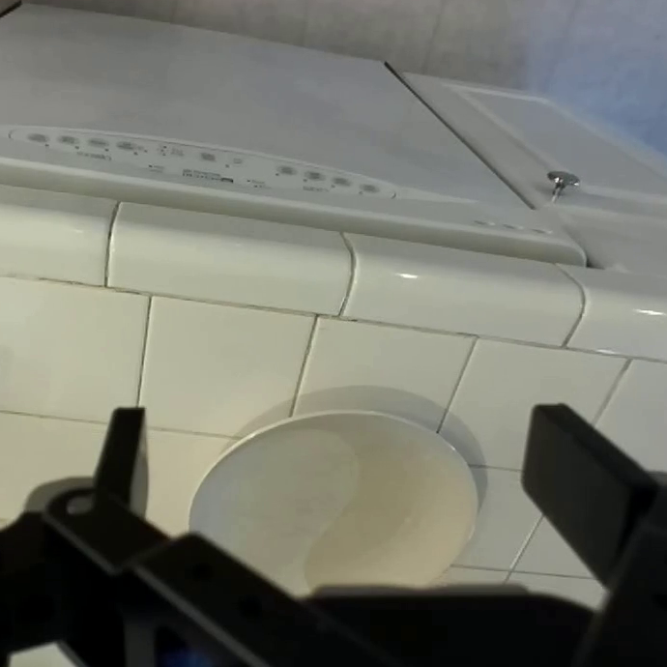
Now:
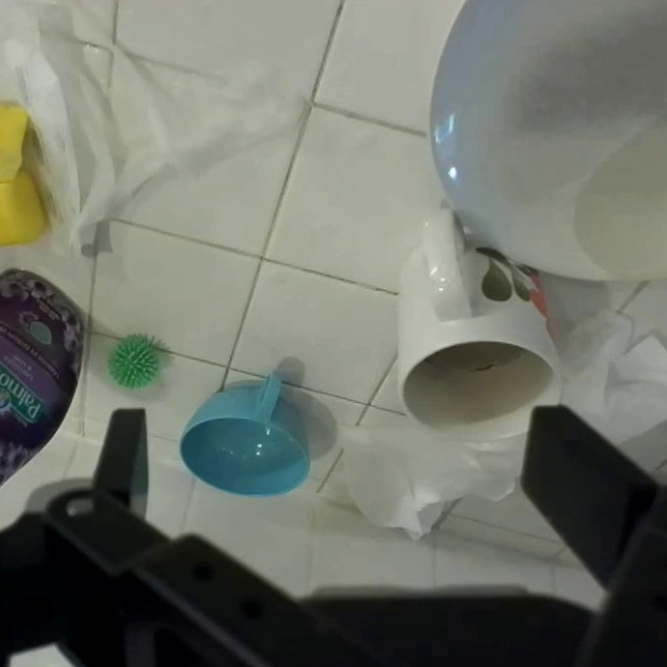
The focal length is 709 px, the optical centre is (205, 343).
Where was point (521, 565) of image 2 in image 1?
out of view
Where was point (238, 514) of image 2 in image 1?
out of view
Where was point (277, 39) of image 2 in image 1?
hidden
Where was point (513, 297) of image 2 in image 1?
hidden
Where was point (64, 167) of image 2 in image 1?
out of view
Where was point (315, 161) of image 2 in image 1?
hidden
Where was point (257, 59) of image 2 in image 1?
hidden
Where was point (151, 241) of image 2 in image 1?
hidden
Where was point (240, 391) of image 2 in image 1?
out of view
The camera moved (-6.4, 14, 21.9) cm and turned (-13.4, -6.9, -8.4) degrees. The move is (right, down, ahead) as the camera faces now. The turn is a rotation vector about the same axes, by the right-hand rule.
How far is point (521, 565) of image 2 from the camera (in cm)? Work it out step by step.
Match in image 1: out of view, so can't triangulate
Depth by eye ≈ 63.4 cm
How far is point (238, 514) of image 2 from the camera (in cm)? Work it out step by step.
Match in image 1: out of view, so can't triangulate
Depth by eye ≈ 62.3 cm
